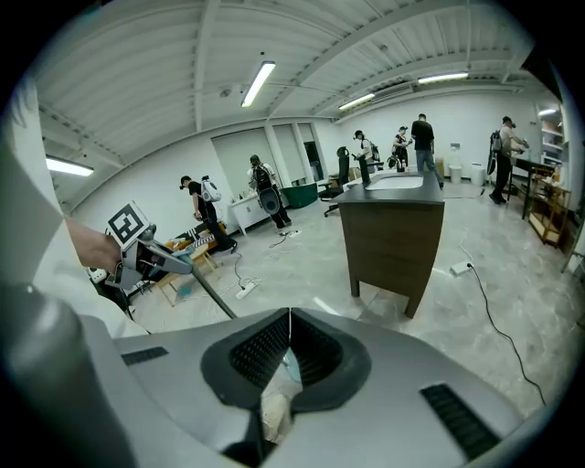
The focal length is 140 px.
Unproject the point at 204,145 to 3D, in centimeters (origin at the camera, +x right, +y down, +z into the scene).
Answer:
(-196.2, -206.7, 238.0)

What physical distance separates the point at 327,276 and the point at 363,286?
33.6 cm

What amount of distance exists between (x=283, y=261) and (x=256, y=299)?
566 mm

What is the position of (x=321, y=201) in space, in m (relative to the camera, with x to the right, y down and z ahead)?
(0.742, -1.022, 3.585)

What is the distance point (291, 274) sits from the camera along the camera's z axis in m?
1.415

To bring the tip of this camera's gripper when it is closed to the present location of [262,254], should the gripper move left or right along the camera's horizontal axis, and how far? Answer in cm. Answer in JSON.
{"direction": "left", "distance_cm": 44.3}

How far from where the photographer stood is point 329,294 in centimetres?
104.4

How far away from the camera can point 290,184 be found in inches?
149.70

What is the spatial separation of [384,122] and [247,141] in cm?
385.9

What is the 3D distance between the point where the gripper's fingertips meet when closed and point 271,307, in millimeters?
1149

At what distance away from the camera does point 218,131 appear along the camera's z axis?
2.435m

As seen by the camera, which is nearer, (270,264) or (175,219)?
(270,264)

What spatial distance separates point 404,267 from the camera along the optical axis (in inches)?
21.76

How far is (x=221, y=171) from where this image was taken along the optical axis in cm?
274.0

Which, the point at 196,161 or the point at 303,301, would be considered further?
the point at 196,161

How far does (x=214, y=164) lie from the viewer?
261.8 centimetres

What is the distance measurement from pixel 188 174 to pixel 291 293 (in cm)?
315.5

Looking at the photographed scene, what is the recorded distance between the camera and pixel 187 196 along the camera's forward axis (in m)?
2.486

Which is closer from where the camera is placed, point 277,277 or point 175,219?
point 277,277

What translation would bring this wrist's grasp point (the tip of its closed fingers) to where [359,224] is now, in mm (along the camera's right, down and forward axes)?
(331, -128, 530)

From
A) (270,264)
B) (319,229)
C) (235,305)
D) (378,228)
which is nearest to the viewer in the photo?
(378,228)

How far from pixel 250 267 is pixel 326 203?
237.3cm

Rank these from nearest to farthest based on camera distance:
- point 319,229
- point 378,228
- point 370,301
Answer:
point 378,228
point 370,301
point 319,229

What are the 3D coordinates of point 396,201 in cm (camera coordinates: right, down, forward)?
(38.6, -14.4, 44.1)

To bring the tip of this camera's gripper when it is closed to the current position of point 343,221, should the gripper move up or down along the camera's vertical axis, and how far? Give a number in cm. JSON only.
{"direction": "up", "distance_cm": 14.9}

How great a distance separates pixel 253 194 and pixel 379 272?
9.306 feet

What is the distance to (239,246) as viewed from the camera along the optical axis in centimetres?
252.1
